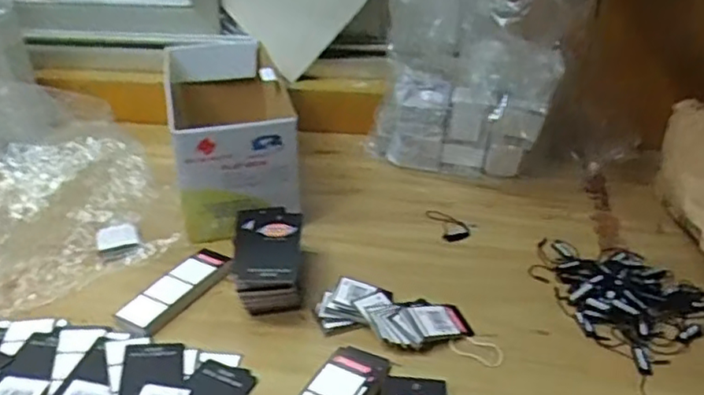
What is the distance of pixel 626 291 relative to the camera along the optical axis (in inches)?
22.61

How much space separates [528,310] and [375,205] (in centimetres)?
23.1

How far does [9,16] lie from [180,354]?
563 millimetres

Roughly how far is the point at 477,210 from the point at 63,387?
46.4 centimetres

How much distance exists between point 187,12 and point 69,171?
36.2cm

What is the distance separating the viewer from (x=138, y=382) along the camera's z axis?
49.1 centimetres

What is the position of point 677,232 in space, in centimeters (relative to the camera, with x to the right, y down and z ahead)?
(35.1, 3.8, 67.4)

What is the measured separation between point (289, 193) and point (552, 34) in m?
0.316

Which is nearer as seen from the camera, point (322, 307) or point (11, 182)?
point (322, 307)

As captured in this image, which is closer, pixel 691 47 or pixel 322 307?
pixel 322 307

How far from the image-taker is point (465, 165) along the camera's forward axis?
78.8 centimetres

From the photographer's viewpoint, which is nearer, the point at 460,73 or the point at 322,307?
the point at 322,307

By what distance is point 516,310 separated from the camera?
58.2cm

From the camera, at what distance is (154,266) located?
0.650 metres

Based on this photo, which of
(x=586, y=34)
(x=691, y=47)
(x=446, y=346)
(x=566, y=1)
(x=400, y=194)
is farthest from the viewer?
(x=691, y=47)

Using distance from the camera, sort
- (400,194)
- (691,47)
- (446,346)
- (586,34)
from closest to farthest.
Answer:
(446,346) < (586,34) < (400,194) < (691,47)

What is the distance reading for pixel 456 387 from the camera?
0.499m

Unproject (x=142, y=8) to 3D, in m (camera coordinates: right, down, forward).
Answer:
(-0.309, -0.279, 0.922)

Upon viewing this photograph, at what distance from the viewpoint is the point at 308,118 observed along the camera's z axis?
900 mm

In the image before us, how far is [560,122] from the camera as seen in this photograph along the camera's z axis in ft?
2.542

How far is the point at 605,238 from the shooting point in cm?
68.0

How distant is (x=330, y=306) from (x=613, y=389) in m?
0.243

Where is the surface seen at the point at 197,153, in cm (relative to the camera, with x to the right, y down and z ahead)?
(-15.4, -4.4, 62.5)
